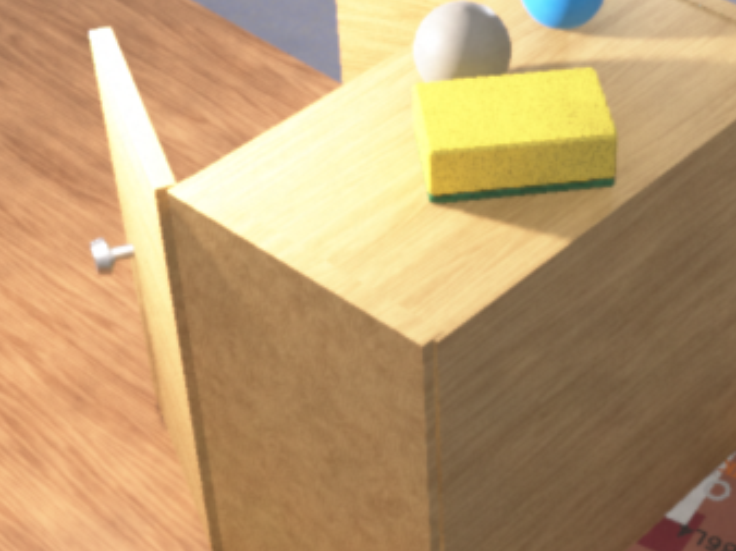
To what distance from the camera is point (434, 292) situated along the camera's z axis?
1.024 meters

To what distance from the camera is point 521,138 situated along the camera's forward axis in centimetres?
106.6

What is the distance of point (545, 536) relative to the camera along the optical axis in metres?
1.196

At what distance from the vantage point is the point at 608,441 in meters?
1.203

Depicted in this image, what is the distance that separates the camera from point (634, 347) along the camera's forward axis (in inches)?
46.10

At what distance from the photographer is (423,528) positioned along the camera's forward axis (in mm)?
1089
